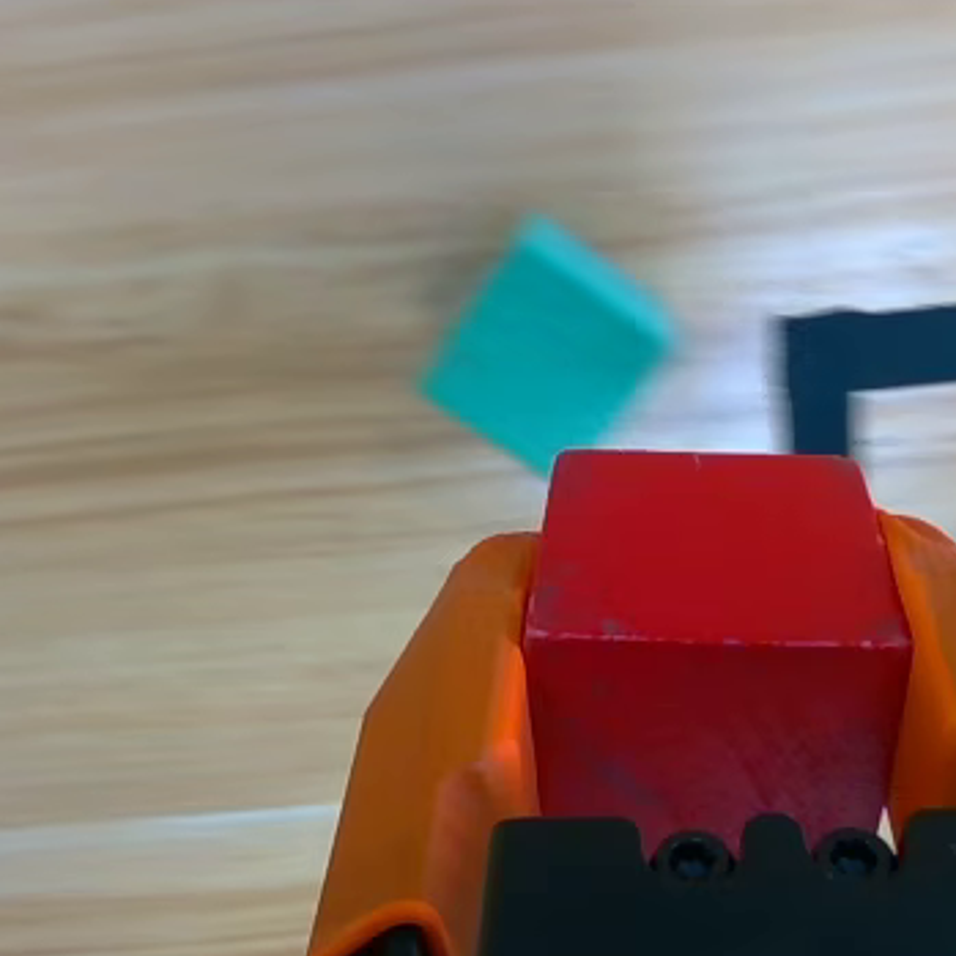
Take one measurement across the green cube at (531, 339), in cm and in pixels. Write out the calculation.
Actual span: about 3.8 cm
Edges: (472, 298), (626, 406)
Apparent span = sqrt((626 - 472)^2 + (406 - 298)^2) = 188 px
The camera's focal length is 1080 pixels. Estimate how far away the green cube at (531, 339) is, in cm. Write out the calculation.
Depth = focal length * actual span / apparent span = 1080 * 3.8 / 188 = 21.8 cm
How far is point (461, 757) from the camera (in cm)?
9.8
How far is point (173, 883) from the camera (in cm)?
31.9
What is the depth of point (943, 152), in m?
0.247
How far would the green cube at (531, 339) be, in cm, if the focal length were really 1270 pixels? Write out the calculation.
Depth = focal length * actual span / apparent span = 1270 * 3.8 / 188 = 25.7 cm
